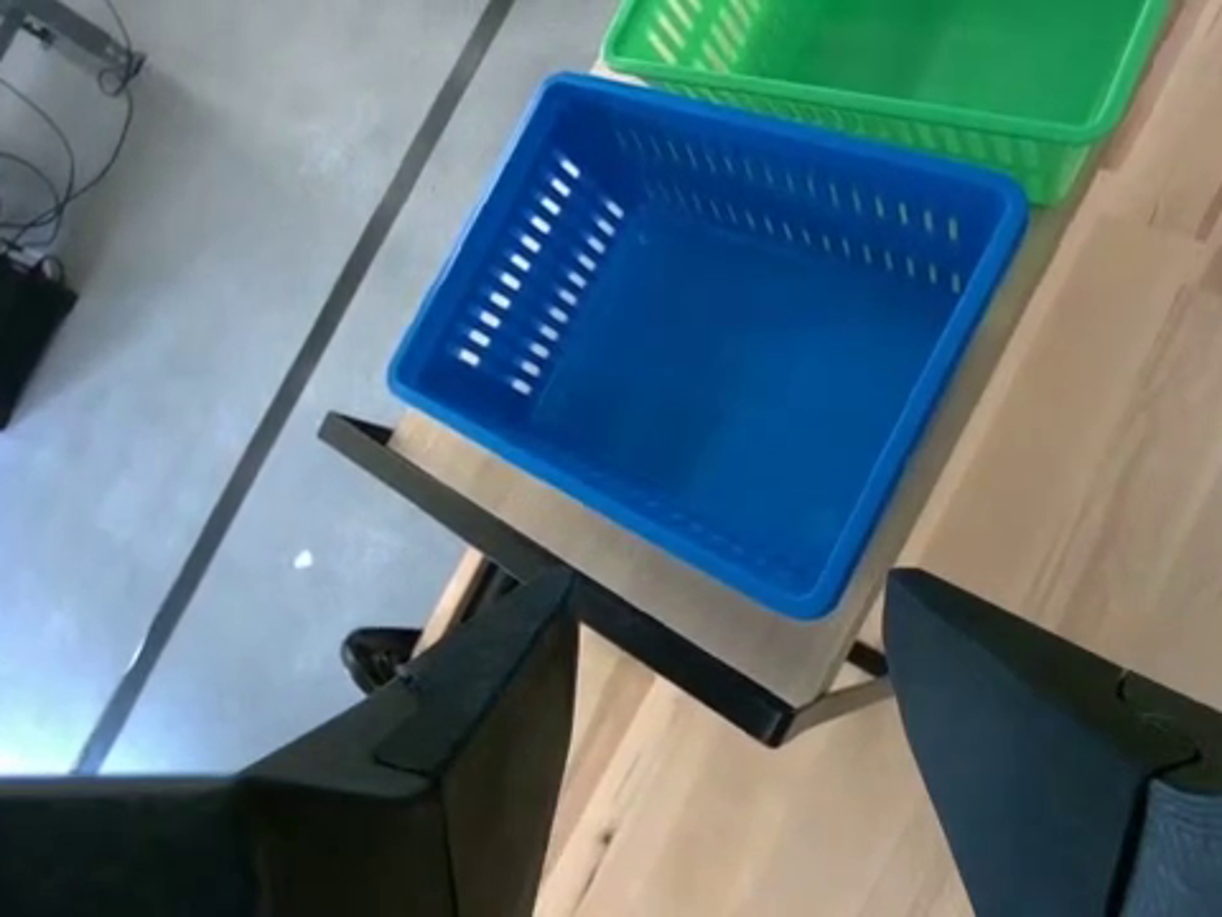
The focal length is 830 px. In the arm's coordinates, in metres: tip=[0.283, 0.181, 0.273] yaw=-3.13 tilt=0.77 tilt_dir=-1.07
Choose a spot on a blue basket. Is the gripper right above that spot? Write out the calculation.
Blue basket: pixel (701, 317)
Spot straight below the gripper: (968, 693)
Gap right in the image ≈ -0.056 m
Gap up in the image ≈ 0.115 m
Image right, in the arm's axes = (cos(yaw), sin(yaw)) = (cos(-3.13), sin(-3.13)) = (-1.000, -0.012)
Image up, in the arm's axes = (-sin(yaw), cos(yaw)) = (0.012, -1.000)
Move = gap right × image right + gap up × image up = -0.056 × (-1.000, -0.012) + 0.115 × (0.012, -1.000) = (0.057, -0.114) m
New position = tip + move = (0.283, 0.181) + (0.057, -0.114) = (0.340, 0.067) m
Distance to move = √(0.057² + (-0.114)²) = 0.127 m
Lined up (within 0.02 m)? 0.127 ≥ 0.02, so no
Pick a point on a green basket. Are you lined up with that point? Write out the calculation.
Green basket: pixel (983, 80)
Spot straight below the gripper: (968, 693)
Gap right in the image ≈ 0.039 m
Gap up in the image ≈ 0.187 m
Image right, in the arm's axes = (cos(yaw), sin(yaw)) = (cos(-3.13), sin(-3.13)) = (-1.000, -0.012)
Image up, in the arm's axes = (-sin(yaw), cos(yaw)) = (0.012, -1.000)
Move = gap right × image right + gap up × image up = 0.039 × (-1.000, -0.012) + 0.187 × (0.012, -1.000) = (-0.037, -0.187) m
New position = tip + move = (0.283, 0.181) + (-0.037, -0.187) = (0.246, -0.006) m
Distance to move = √((-0.037)² + (-0.187)²) = 0.191 m
Lined up (within 0.02 m)? 0.191 ≥ 0.02, so no
